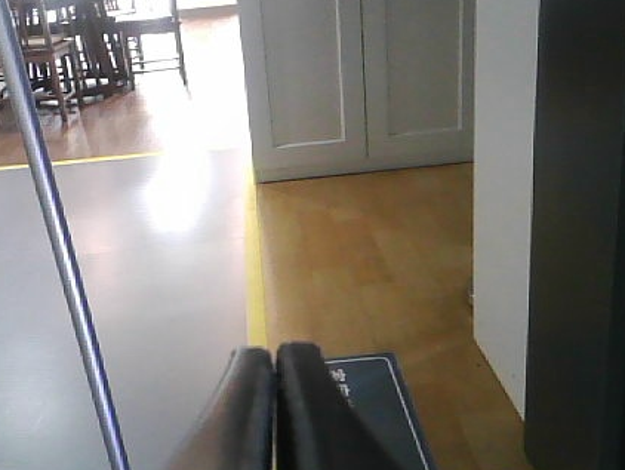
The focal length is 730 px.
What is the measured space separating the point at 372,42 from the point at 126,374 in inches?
62.75

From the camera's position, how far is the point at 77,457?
59.71 inches

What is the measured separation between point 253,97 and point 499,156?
1.476 m

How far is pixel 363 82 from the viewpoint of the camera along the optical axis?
2.800m

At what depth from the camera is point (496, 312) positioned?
1.633 m

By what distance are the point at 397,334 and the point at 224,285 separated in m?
0.563

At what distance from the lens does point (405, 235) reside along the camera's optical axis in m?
2.362

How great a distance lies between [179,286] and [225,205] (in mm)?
616

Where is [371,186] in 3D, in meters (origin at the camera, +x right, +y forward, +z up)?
(0.222, 2.791, 0.187)

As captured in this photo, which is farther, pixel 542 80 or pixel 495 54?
pixel 495 54

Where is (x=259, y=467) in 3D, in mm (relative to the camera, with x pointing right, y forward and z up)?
(-6, 81, -25)

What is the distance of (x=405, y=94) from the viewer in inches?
111.73

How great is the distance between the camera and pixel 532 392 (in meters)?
1.373

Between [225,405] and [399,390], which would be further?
[399,390]

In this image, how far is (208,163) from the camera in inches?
125.88

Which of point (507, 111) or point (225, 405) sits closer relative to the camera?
point (225, 405)

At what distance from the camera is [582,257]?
1080 mm
